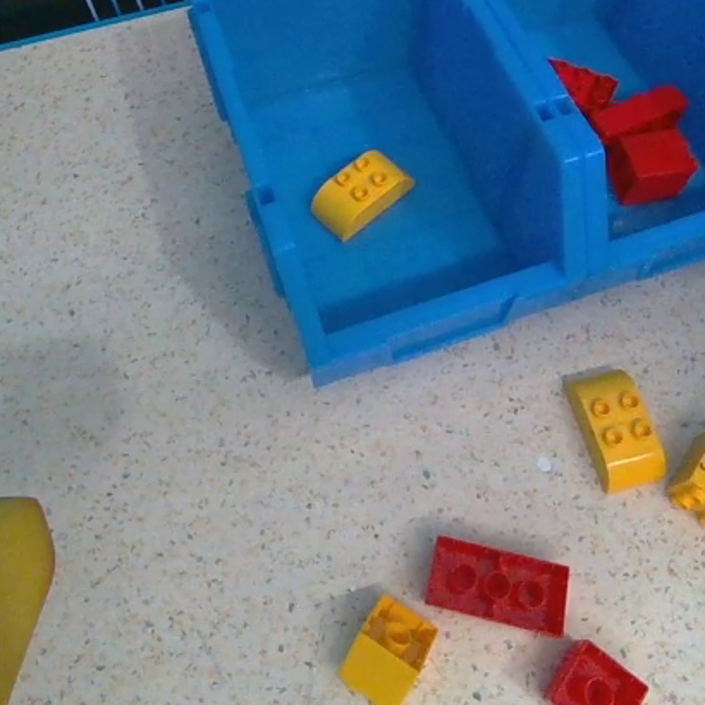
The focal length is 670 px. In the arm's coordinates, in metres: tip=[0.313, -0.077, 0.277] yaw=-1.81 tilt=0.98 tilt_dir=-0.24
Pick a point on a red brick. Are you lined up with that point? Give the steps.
Red brick: at (497, 582)
Going straight down, the gripper lands at: (376, 624)
Offset right in the image ≈ 0.057 m
Offset up in the image ≈ 0.018 m
Image right, in the arm's axes = (cos(yaw), sin(yaw)) = (cos(-1.81), sin(-1.81)) = (-0.237, -0.972)
Image up, in the arm's axes = (-sin(yaw), cos(yaw)) = (0.972, -0.237)
Move = offset right × image right + offset up × image up = 0.057 × (-0.237, -0.972) + 0.018 × (0.972, -0.237) = (0.004, -0.060) m
Goal = tip + move = (0.313, -0.077) + (0.004, -0.060) = (0.317, -0.137) m
Distance to move = √(0.004² + (-0.060)²) = 0.060 m
Lined up (within 0.02 m)? 0.060 ≥ 0.02, so no
